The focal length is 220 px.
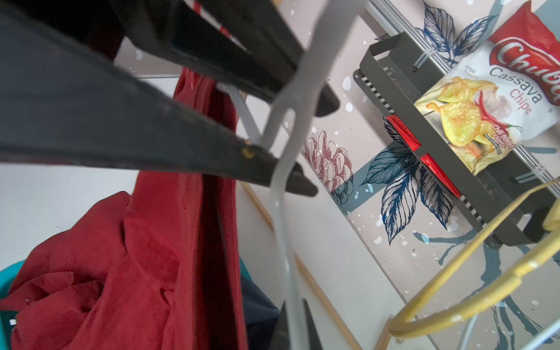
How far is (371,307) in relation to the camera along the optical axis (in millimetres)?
564

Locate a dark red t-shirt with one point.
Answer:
[112,259]

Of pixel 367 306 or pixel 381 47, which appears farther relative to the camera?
pixel 367 306

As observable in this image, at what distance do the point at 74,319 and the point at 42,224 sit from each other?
252 mm

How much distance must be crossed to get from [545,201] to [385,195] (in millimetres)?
319

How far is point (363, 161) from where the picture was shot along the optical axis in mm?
658

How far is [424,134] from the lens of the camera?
0.368m

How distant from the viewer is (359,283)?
0.587 m

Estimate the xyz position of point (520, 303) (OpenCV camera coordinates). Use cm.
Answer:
(56.0, 28.0, 47.5)

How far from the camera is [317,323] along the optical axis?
0.484 metres

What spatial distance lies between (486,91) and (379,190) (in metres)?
0.349

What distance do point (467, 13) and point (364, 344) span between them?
691 mm

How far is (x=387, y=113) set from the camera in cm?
41.2

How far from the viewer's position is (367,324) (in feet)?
1.756

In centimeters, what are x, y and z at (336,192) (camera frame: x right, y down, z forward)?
(19.4, 5.6, 74.6)

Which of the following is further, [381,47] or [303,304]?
[381,47]

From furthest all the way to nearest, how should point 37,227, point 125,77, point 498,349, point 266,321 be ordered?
point 498,349, point 37,227, point 266,321, point 125,77

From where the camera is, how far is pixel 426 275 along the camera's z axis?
60.7cm
